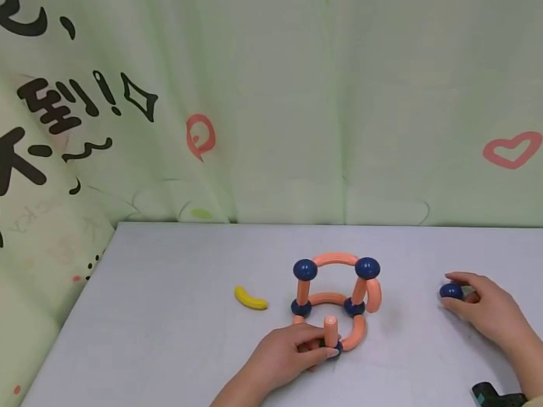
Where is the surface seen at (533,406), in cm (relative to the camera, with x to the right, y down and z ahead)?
(31.1, 26.8, 43.9)

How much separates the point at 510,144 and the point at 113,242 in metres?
0.751

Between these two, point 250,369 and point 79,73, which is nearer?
point 250,369

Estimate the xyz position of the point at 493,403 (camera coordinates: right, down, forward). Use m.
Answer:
(0.287, 0.287, 0.478)

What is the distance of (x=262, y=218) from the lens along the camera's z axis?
2.540 ft

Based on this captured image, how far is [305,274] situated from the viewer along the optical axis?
53.1cm

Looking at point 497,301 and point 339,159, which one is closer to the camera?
point 497,301

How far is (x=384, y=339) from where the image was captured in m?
0.580

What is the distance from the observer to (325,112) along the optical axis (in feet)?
1.938

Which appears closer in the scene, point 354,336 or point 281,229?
point 354,336

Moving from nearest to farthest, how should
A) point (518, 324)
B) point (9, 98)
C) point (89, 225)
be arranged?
point (518, 324) < point (9, 98) < point (89, 225)

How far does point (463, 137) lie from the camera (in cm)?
60.0

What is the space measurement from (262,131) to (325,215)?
23.0 cm

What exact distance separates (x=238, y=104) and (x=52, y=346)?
0.552 m

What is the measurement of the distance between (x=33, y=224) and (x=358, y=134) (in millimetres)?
556

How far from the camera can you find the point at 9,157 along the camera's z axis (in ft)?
1.830

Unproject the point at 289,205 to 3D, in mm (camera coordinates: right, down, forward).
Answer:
(35, 5, 742)

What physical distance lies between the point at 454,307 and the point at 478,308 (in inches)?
1.92

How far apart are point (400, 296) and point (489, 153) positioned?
296 millimetres

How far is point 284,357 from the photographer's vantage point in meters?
0.514

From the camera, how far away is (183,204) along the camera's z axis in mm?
770

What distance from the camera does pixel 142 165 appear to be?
725 mm

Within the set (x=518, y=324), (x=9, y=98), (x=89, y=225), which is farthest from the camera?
(x=89, y=225)
